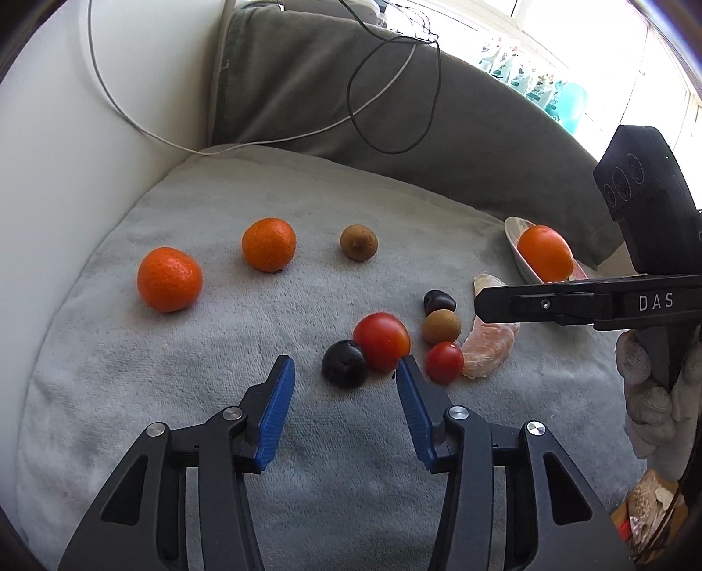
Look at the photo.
If your eyes travel up the frame, which of the dark plum at pixel (345, 369) or the brown fruit at pixel (359, 242) is the final one they meet? Answer: the brown fruit
If this were one lens of a stereo pair, which would show the larger disparity between left and right images: the grey backrest at pixel (439, 110) or the dark plum at pixel (345, 369)? Answer: the dark plum
Of the statements the grey backrest at pixel (439, 110) is nearer or the dark plum at pixel (345, 369) is nearer, regarding closeness to the lens, which one holds? Answer: the dark plum is nearer
